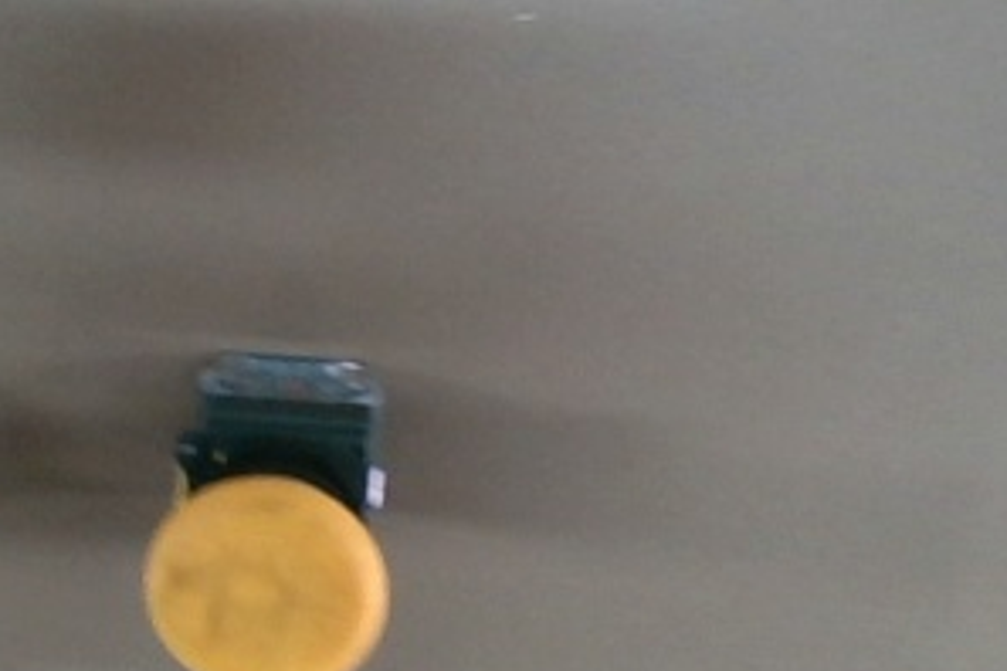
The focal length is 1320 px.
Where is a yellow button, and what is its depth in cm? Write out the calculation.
Location: (266, 581)
Edges: (147, 587), (388, 587)
Size in the image = 388 - 147 = 241 px
Real size ≈ 3.9 cm
Depth = focal length * real size / size in the image = 1320 * 3.9 / 241 = 21.4 cm
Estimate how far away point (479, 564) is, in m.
0.296
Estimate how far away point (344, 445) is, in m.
0.251
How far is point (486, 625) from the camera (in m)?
0.301
